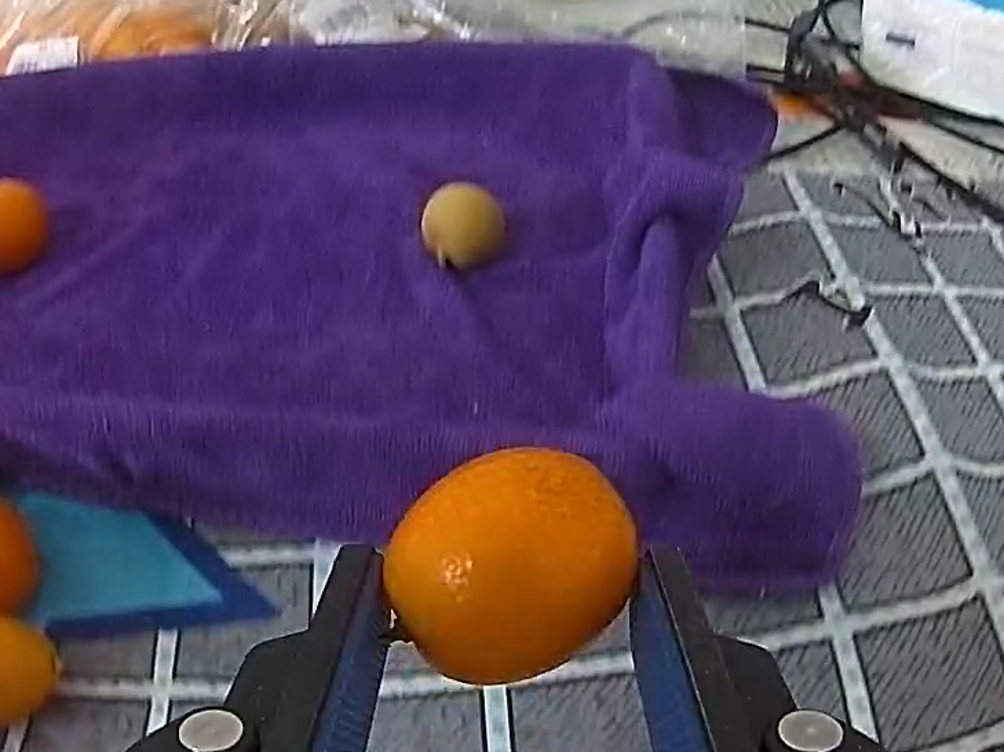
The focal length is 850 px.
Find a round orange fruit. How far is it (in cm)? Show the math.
Location: (511, 564)
Edge pixels: (403, 635), (616, 493)
Size in pixels = √((616 − 403)² + (635 − 493)²) = 256 px
Physical size ≈ 3.4 cm
Distance from the camera = focal length × physical size ÷ size in pixels = 850 × 3.4 ÷ 256 = 11.3 cm
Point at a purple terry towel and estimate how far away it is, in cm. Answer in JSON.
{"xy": [236, 333], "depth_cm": 27.0}
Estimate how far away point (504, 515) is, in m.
0.108
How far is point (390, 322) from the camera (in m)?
0.267
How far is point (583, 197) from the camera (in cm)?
30.9
